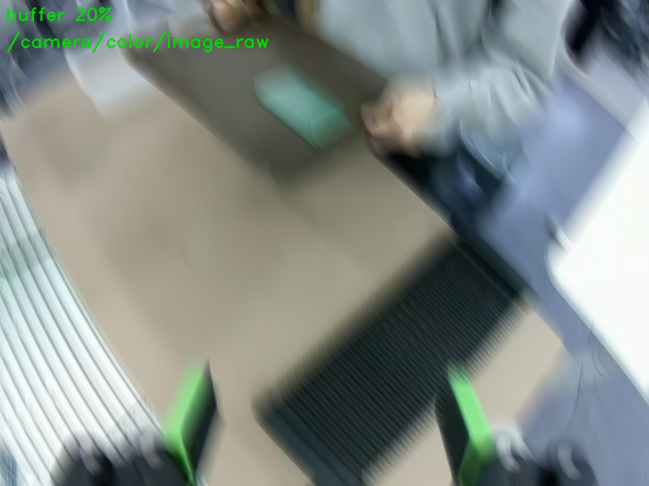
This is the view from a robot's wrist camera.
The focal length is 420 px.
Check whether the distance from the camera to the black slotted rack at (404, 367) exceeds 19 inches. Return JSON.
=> {"answer": true}
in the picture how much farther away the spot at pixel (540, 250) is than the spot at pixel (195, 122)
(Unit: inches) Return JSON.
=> {"answer_in": 39.7}
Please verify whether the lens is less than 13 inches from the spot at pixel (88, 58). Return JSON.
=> {"answer": false}
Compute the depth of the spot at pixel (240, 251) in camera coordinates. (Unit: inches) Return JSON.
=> {"answer_in": 26.8}
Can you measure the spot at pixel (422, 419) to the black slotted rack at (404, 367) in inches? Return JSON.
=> {"answer_in": 3.4}
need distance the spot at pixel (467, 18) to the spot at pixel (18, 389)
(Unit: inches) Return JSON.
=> {"answer_in": 41.7}
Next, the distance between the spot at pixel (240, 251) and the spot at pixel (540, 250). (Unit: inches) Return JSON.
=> {"answer_in": 63.6}
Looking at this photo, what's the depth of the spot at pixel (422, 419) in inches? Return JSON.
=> {"answer_in": 22.6}
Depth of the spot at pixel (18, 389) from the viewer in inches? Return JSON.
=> {"answer_in": 24.6}
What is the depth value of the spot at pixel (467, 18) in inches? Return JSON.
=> {"answer_in": 24.1}
